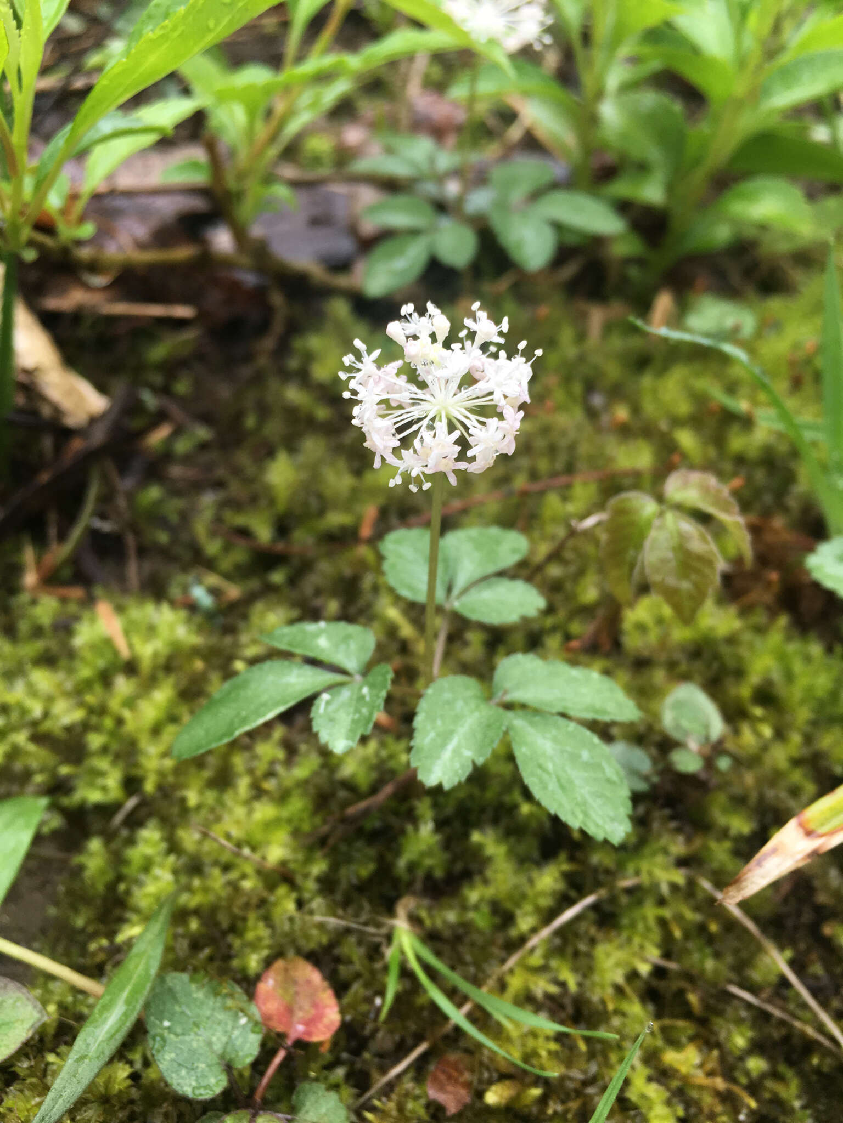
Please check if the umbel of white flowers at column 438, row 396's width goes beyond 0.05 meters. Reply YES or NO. NO
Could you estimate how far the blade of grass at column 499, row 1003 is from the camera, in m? The camera is 0.118 meters from the blade of grass at column 499, row 1003.
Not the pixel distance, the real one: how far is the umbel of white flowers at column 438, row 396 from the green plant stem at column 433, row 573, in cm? I'd say 2.2 centimeters.
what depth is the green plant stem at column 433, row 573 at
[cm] About 12.0 centimeters.
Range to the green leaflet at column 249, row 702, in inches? Its depth is about 4.8 inches.
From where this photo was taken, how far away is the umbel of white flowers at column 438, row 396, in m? Close to 0.113 meters.
